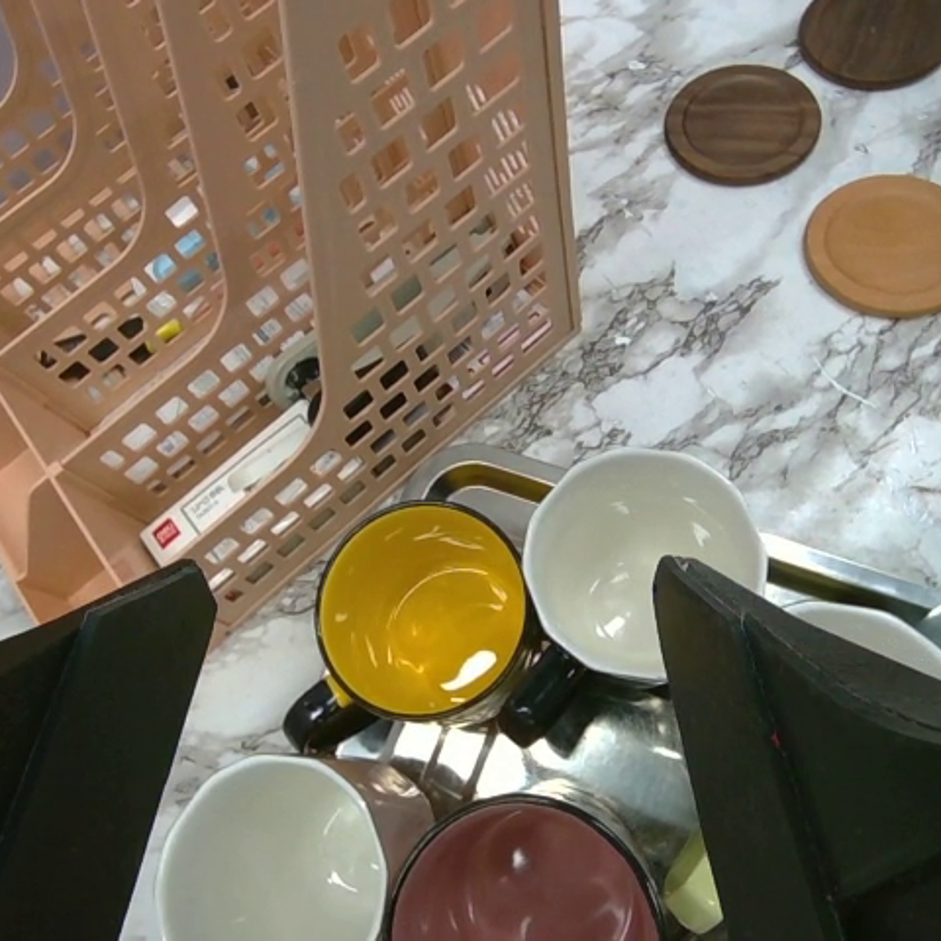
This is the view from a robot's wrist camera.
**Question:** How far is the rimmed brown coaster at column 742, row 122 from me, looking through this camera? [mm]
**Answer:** approx. 458 millimeters

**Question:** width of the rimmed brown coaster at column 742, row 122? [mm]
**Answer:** approx. 89 millimeters

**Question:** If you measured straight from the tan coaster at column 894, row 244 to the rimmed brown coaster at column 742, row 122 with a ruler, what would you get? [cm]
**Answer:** approx. 11.9 centimeters

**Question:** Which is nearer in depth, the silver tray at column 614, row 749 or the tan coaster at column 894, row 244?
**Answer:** the silver tray

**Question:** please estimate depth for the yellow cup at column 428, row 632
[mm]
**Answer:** approx. 383 millimeters

